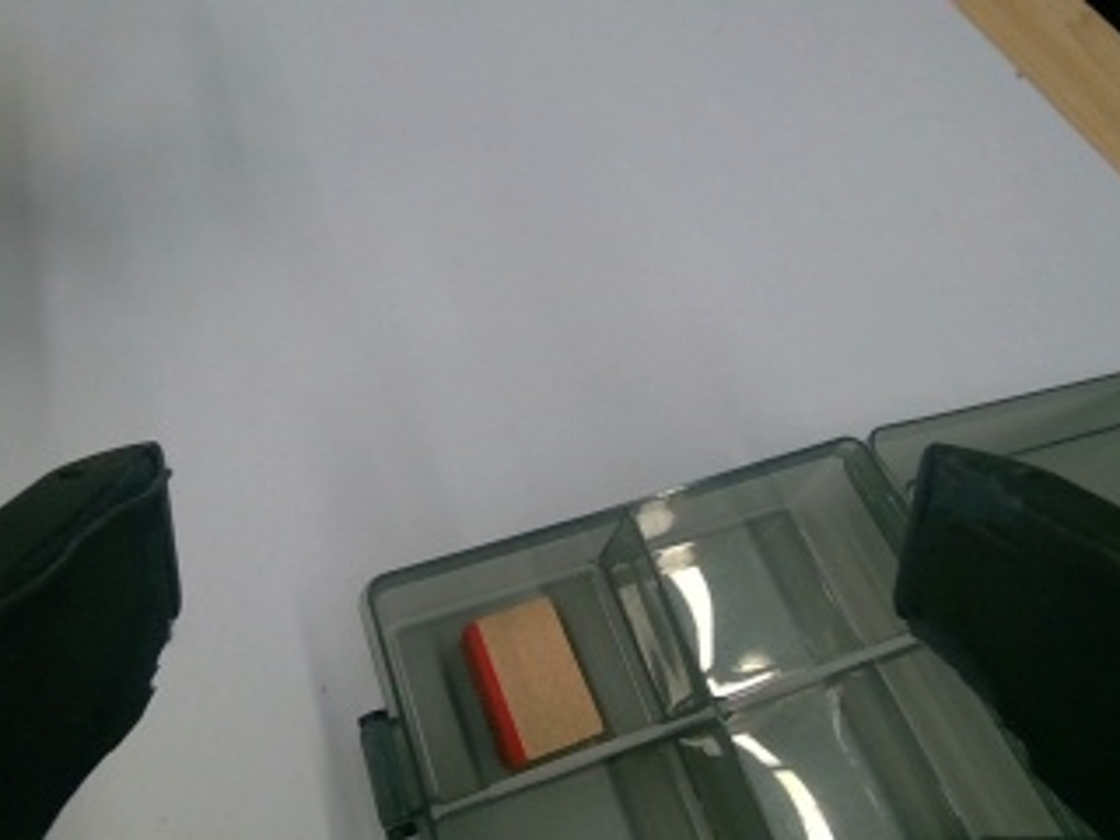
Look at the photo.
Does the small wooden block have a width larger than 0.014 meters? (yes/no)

yes

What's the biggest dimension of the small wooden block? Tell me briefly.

About 0.034 meters, I think.

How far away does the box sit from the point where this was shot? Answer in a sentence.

It's roughly 0.198 meters from the lens.

